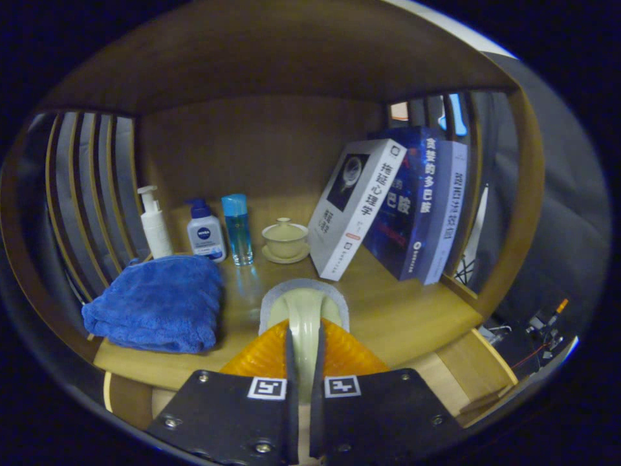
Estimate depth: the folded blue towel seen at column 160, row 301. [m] 0.176 m
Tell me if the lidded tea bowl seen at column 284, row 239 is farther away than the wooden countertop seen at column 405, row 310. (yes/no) yes
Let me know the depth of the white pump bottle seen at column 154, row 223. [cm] 29.7 cm
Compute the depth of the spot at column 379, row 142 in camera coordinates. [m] 0.274 m
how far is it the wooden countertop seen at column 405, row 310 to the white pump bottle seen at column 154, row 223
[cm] 42.9 cm
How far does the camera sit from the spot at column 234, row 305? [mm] 263 mm
